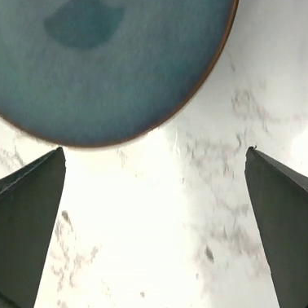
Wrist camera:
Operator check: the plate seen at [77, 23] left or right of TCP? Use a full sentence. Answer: Relative to my fingers, the plate seen at [77, 23] is on my left.
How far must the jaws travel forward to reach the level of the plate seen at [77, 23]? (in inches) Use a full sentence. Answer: The gripper's remaining advance to be level with the plate seen at [77, 23] is 4.1 inches.
